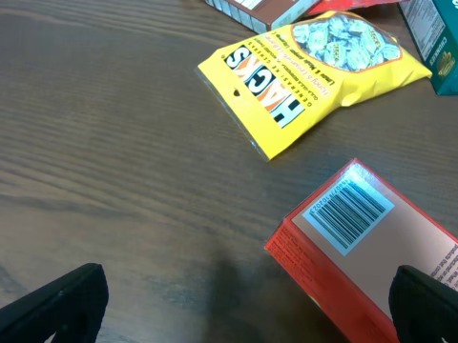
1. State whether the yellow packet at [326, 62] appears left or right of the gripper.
right
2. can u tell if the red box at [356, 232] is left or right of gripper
right
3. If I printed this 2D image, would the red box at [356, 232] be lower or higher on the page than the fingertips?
higher
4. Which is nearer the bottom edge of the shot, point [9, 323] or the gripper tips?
point [9, 323]
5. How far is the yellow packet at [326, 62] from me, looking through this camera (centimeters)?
24.3
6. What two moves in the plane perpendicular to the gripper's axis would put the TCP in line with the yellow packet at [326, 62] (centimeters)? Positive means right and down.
[6.4, -4.3]
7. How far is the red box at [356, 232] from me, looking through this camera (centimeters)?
15.4
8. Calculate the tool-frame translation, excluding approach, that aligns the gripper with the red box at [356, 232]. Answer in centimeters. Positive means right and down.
[5.6, 2.3]
